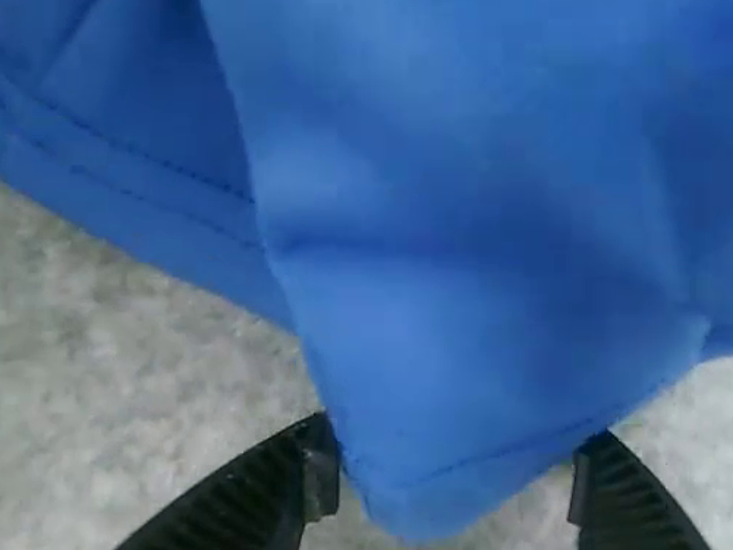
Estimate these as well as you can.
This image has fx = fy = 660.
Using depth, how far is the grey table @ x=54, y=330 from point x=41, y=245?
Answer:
Best guess: 0.6 in.
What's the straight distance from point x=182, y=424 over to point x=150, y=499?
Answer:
About 0.7 in apart.
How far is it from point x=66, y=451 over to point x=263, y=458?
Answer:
About 1.4 in apart.
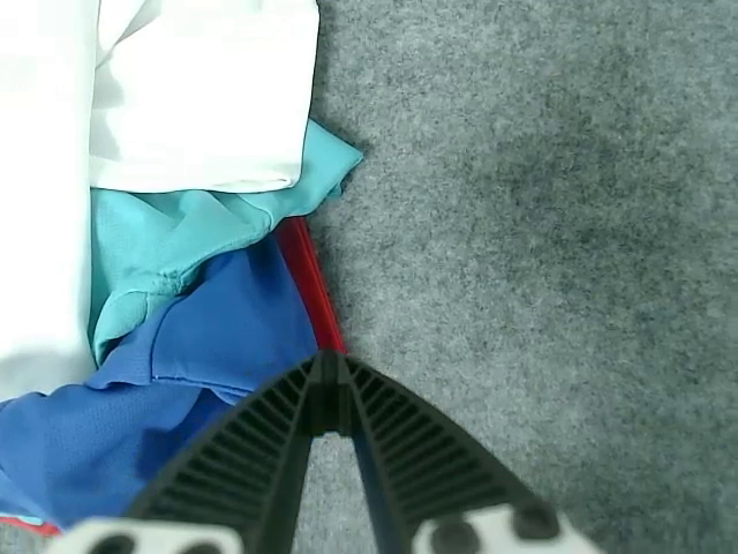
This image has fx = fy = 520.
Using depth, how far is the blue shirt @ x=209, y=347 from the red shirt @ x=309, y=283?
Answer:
Best guess: 2.9 in.
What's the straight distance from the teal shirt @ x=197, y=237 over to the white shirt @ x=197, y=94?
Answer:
About 2.9 in apart.
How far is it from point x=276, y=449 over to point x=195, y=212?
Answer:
About 5.5 in apart.
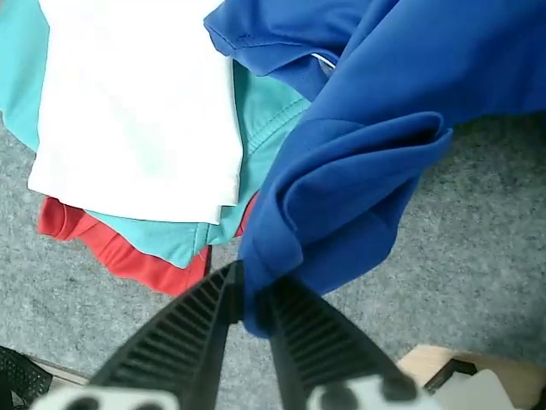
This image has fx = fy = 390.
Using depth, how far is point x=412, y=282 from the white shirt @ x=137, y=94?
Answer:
Best guess: 8.3 in.
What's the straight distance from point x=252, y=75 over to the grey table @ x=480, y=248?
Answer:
About 7.0 in apart.
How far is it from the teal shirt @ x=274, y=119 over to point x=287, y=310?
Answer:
About 6.5 in apart.
